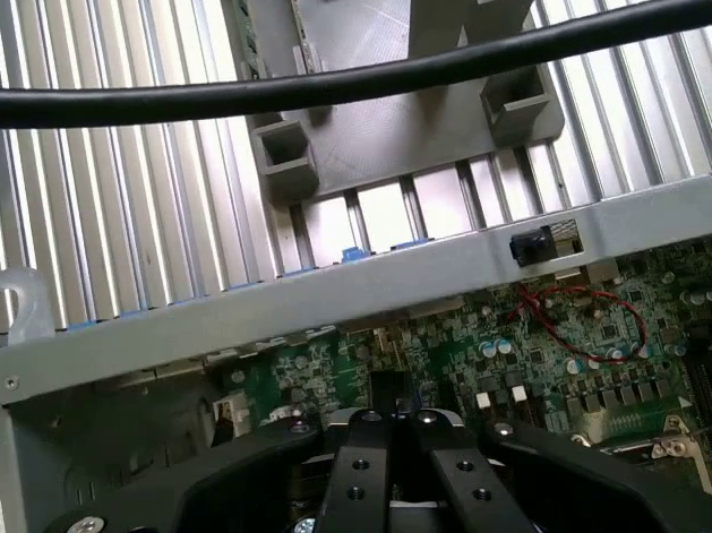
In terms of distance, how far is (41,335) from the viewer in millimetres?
167

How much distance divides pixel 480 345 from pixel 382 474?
0.20m

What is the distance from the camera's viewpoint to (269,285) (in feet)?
0.43

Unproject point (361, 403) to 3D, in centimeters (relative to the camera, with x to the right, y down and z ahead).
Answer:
(0.4, 8.5, 27.6)

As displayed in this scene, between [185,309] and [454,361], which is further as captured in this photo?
[454,361]

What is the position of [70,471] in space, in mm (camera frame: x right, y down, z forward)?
(-102, 74, 157)

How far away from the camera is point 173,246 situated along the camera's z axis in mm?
314

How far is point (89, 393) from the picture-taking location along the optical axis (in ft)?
0.57

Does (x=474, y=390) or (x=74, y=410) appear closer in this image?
(x=74, y=410)

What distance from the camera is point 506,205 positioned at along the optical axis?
30.0 centimetres

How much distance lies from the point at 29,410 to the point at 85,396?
2.6 centimetres

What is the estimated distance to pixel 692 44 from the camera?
11.77 inches

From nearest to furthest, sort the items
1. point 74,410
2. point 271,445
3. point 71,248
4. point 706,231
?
1. point 271,445
2. point 706,231
3. point 74,410
4. point 71,248

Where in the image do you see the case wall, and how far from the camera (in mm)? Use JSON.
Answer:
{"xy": [333, 293], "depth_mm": 130}

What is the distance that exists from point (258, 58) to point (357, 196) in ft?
0.38

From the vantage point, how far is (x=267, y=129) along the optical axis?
272 millimetres

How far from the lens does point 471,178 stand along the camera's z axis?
0.30 m

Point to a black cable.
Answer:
(356,76)

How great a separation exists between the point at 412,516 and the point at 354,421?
3.6 centimetres
